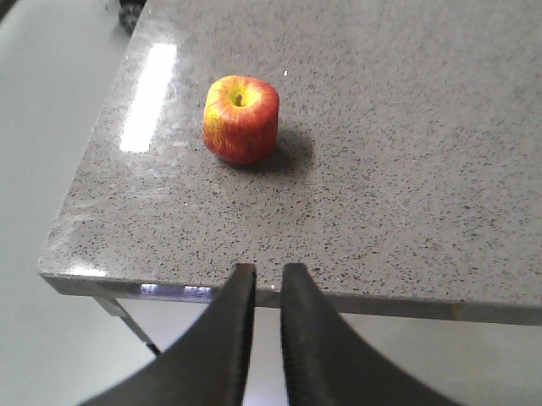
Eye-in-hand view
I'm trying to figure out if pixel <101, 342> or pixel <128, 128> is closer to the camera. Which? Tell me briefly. Pixel <128, 128> is closest.
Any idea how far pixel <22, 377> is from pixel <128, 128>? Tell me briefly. My estimate is 103.1 cm.
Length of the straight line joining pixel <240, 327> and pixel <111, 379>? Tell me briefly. Just about 121.4 cm.
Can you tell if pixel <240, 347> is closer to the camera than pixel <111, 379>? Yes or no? yes
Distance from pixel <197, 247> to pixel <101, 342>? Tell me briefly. roughly 99.4 cm
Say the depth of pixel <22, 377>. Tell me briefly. Roughly 110.3 cm.
